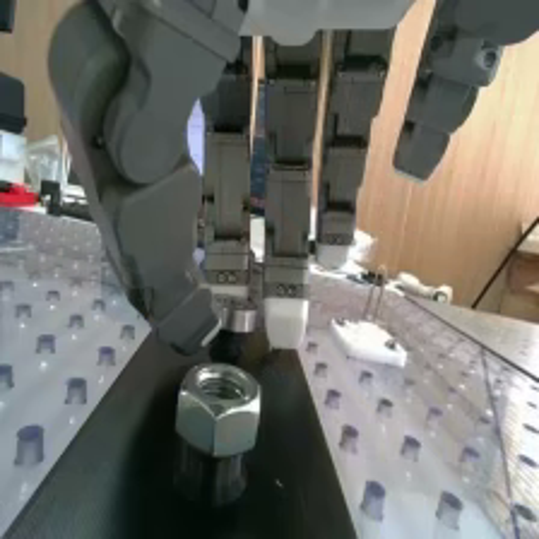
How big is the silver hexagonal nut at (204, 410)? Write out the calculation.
Physical span ≈ 1.8 cm
Edges: (176, 410), (258, 410)
Span in pixels = 258 − 176 = 82 px
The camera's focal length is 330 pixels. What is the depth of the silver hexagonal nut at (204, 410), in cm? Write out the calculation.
Depth = focal length × physical span / span in pixels = 330 × 1.8 / 82 = 7.2 cm
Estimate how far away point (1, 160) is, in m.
1.113
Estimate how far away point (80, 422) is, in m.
0.100
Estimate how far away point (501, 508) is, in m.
0.103
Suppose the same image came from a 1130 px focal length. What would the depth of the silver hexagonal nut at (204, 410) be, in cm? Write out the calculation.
Depth = focal length × physical span / span in pixels = 1130 × 1.8 / 82 = 24.8 cm
